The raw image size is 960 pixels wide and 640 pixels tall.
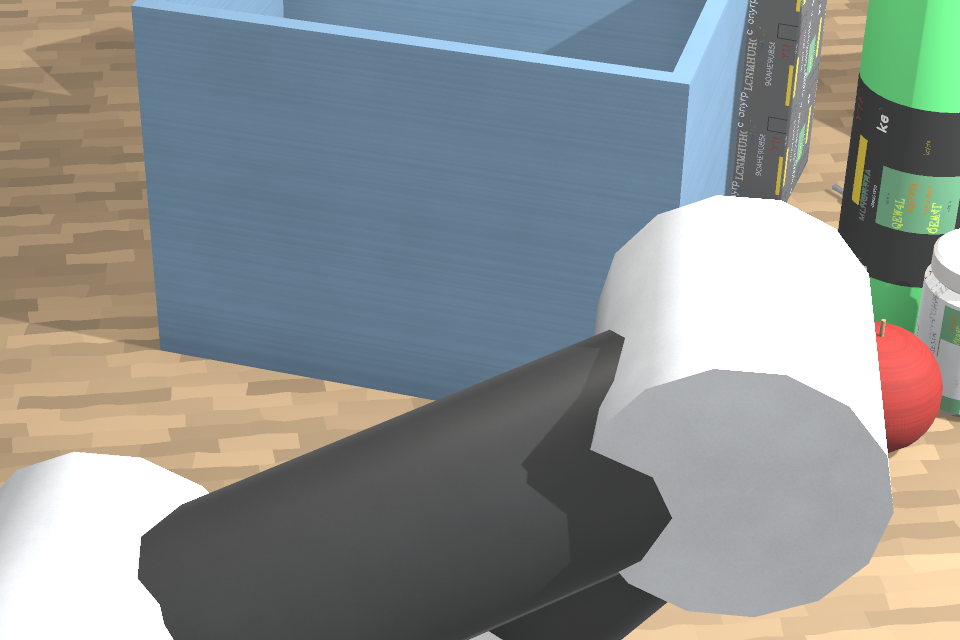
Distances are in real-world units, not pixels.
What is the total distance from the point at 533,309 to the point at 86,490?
43.2cm

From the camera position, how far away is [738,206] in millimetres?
755

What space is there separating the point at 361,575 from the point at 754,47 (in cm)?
66.9

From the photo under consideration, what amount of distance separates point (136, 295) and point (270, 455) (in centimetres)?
18.7

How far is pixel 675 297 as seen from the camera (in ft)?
2.337

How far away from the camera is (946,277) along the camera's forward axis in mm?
1093

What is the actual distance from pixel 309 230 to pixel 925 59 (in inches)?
13.83

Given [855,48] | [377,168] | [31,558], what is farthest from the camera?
[855,48]

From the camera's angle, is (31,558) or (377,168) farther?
(377,168)

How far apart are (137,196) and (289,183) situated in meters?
0.271

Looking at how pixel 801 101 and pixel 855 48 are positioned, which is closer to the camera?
pixel 801 101

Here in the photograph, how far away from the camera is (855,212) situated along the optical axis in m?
1.175

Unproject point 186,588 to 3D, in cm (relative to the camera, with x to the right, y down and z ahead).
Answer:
(-9.7, 8.9, 66.3)

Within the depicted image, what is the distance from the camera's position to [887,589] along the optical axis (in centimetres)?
100.8

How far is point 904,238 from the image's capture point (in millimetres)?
1158

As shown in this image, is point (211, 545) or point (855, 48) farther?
point (855, 48)

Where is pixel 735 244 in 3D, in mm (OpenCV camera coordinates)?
(94, -28, 732)

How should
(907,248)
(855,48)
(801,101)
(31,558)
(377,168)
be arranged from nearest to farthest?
(31,558), (377,168), (907,248), (801,101), (855,48)

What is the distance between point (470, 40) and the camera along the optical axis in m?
1.226

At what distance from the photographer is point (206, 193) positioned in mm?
1107

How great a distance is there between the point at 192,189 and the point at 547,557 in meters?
0.483

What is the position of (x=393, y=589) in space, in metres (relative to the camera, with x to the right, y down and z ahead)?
(-0.029, 0.091, 0.672)

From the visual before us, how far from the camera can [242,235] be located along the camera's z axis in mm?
1115
